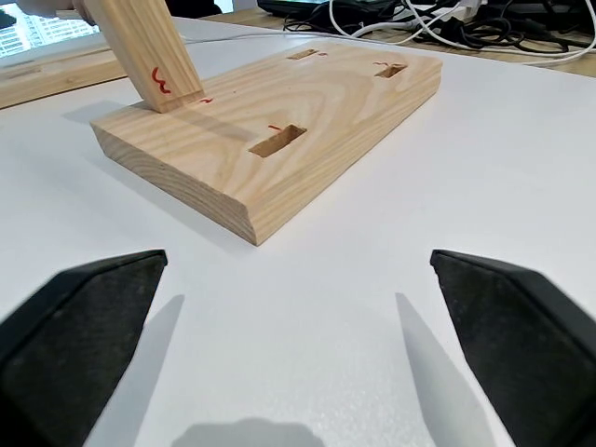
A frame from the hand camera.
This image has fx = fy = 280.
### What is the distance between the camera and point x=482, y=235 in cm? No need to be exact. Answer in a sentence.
It's about 14 centimeters away.

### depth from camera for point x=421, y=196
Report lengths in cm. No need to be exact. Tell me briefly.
Depth: 16 centimeters.

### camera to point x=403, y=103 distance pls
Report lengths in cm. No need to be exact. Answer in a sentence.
It's about 21 centimeters away.

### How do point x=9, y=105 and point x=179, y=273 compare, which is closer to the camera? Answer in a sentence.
That would be point x=179, y=273.

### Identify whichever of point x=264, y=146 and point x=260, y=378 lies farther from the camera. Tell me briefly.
Probably point x=264, y=146.

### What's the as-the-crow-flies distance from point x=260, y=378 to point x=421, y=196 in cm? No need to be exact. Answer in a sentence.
It's about 13 centimeters.

